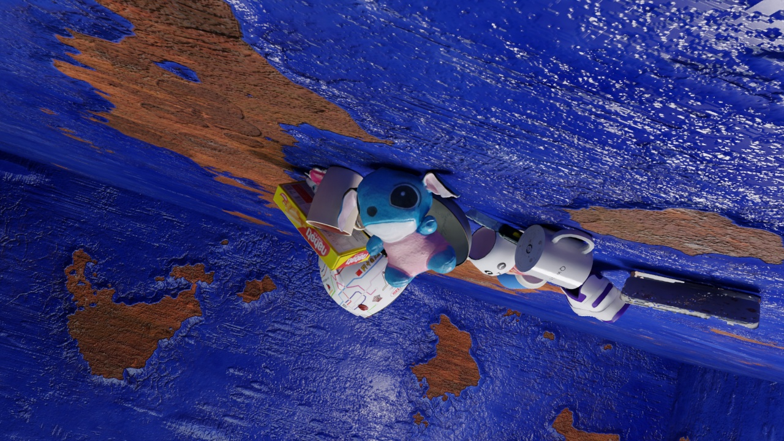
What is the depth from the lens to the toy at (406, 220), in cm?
86.6
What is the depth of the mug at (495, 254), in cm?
103.8
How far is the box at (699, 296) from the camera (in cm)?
101.5
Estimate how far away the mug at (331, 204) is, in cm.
96.8
